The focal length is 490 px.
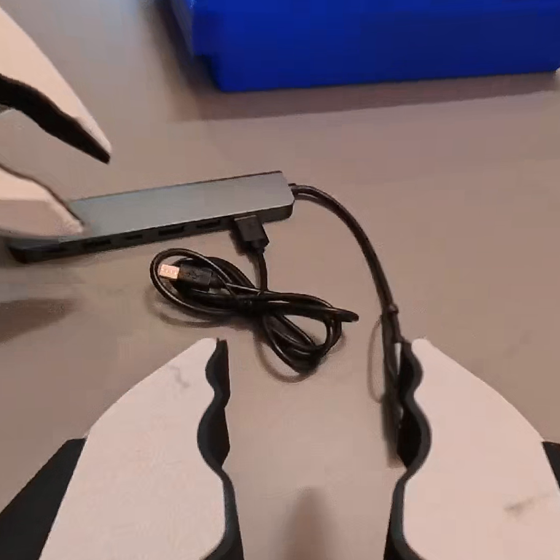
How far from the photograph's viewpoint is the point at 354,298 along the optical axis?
0.825 feet

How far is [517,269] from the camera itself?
10.88 inches

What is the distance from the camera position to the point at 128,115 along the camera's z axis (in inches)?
12.32

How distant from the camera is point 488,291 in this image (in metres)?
0.264

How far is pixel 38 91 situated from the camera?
19.6 cm

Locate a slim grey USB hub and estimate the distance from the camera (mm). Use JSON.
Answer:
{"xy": [184, 199], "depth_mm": 271}

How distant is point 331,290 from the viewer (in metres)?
0.253

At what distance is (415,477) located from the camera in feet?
0.253

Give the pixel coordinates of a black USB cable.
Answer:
(254,302)

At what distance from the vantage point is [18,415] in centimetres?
19.7
